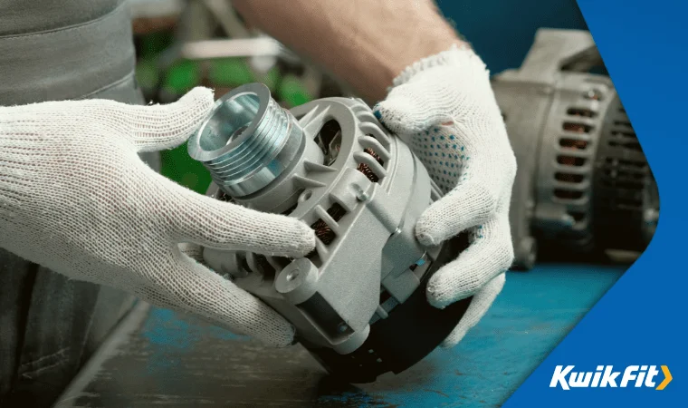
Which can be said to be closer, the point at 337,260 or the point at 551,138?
the point at 337,260

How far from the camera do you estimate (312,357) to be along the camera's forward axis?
3.31 ft

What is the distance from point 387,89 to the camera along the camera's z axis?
113 cm

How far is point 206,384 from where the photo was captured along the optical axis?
3.06 feet

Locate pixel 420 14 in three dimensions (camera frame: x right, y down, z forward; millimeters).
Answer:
(125, -308, 1188)

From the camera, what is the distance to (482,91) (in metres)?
1.04

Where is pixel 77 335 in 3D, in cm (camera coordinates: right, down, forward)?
(-39, 19, 108)

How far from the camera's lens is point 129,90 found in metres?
1.08

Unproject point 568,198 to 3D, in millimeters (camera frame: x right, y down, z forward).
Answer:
(463, -12, 1498)

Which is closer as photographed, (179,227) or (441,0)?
(179,227)

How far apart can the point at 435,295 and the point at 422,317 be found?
0.05 metres

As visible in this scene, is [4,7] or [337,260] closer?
[337,260]

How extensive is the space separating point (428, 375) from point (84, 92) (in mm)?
587

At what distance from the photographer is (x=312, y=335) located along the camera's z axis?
79 cm

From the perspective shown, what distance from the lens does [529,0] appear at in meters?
1.71

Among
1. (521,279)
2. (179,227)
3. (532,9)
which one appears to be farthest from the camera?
(532,9)

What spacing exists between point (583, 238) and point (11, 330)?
1.08 meters

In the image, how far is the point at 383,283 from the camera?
802 millimetres

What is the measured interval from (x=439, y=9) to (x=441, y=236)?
64cm

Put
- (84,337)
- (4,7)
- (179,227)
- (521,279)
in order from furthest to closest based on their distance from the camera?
(521,279), (84,337), (4,7), (179,227)

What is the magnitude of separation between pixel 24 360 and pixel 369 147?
58cm

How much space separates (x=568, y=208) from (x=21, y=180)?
1.11m

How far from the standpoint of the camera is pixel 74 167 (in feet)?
2.28
